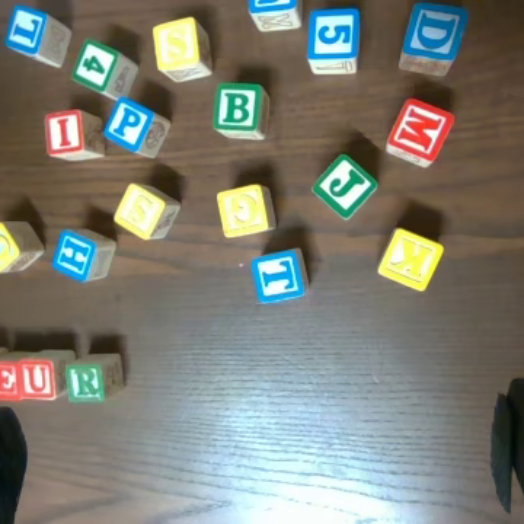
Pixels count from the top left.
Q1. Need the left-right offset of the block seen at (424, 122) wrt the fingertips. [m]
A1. Just about 0.102 metres to the right.

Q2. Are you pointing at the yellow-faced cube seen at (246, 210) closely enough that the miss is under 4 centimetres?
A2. Yes

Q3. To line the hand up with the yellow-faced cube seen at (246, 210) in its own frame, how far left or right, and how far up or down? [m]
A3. It's 0.002 metres to the left and 0.027 metres down in the gripper's frame.

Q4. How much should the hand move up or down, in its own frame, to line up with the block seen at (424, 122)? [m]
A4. The up/down move of the end effector in its own frame that lines it up with the block seen at (424, 122) is 0.029 metres up.

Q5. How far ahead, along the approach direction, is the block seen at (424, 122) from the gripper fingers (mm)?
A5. 214 millimetres forward.

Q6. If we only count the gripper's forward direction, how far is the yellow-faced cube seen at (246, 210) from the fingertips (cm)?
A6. About 22.2 centimetres, forward only.

